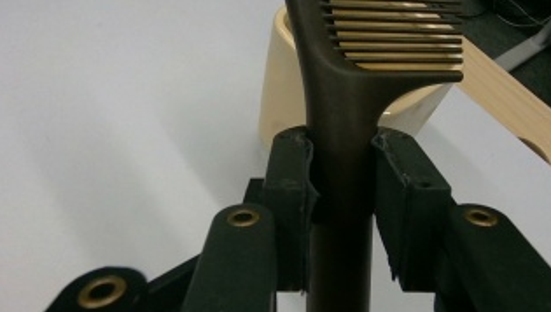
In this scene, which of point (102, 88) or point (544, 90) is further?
point (544, 90)

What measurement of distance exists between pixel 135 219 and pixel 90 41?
0.157 m

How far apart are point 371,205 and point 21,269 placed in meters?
0.206

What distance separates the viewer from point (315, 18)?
0.303 ft

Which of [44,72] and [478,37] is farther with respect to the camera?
[478,37]

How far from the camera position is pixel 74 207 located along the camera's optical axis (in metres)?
0.238

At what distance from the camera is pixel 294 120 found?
207 millimetres

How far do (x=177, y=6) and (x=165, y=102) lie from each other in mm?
108

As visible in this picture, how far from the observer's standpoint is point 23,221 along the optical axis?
23.1 centimetres

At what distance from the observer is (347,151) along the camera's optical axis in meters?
0.094

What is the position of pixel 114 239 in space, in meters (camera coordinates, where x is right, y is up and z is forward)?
(-0.092, -0.048, 0.231)

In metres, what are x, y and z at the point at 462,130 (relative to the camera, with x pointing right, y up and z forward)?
(0.155, 0.021, 0.301)

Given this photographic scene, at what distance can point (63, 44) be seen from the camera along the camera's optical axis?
301mm

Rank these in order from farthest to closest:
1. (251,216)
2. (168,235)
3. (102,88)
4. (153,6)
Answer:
(153,6), (102,88), (168,235), (251,216)

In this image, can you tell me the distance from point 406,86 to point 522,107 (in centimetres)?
33.8

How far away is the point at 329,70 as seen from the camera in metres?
0.092

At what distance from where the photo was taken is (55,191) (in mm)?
241

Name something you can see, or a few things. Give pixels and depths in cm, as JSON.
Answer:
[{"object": "comb", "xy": [359, 41], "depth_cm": 9.3}]
